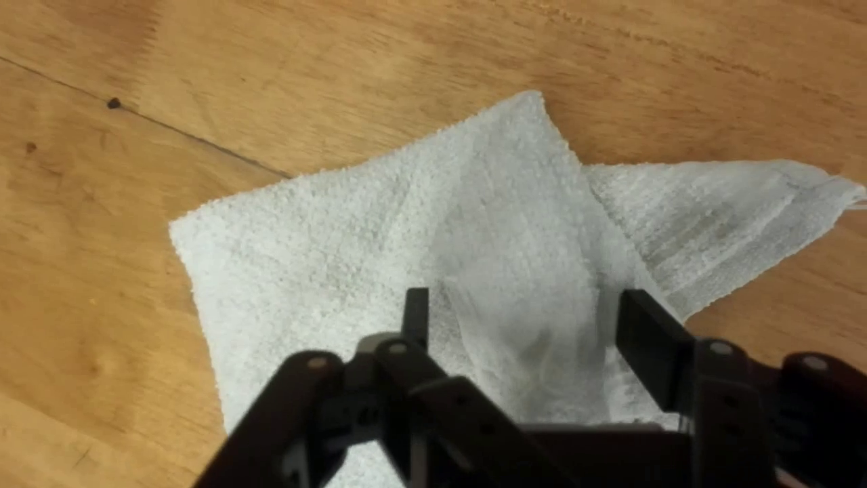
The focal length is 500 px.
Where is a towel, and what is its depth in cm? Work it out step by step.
Location: (474, 215)
Endpoints: (183, 264), (787, 255)
Apparent span = √((787 − 183)² + (264 − 255)²) = 604 px
True span ≈ 21.2 cm
Distance from the camera = focal length × true span ÷ apparent span = 500 × 21.2 ÷ 604 = 17.5 cm
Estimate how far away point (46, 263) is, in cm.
23.2
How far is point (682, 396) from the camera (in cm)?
13.1
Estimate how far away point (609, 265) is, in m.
0.168
